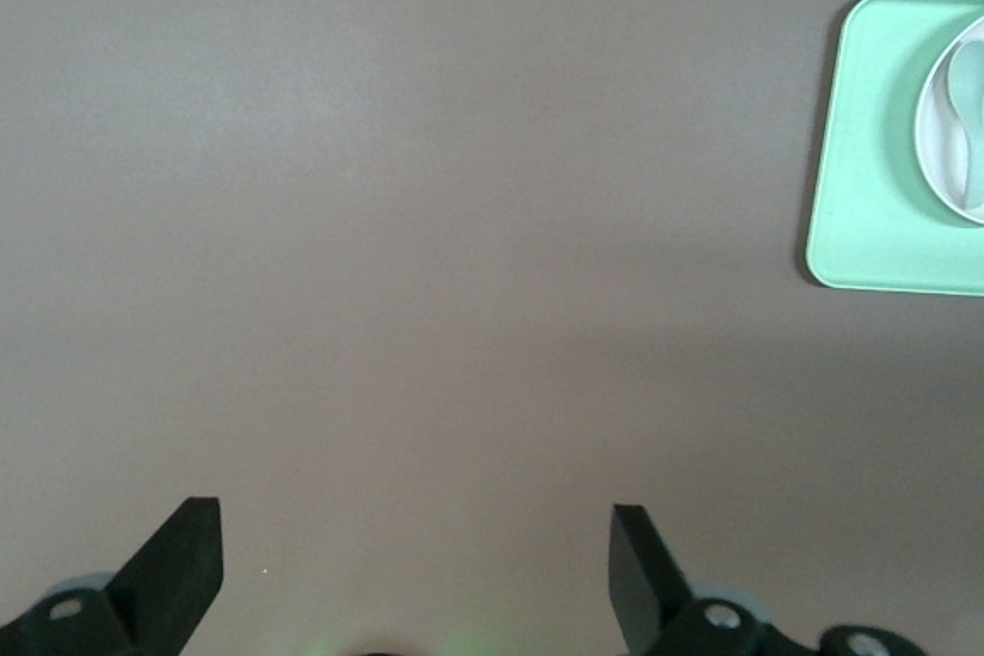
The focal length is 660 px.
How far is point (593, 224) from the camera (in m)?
0.63
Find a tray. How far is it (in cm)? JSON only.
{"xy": [882, 232], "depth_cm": 61.3}
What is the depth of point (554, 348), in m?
0.65
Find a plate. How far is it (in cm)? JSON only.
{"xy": [938, 132], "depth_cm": 58.9}
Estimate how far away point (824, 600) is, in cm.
69.5
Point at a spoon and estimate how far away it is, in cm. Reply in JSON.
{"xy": [969, 70], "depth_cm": 57.6}
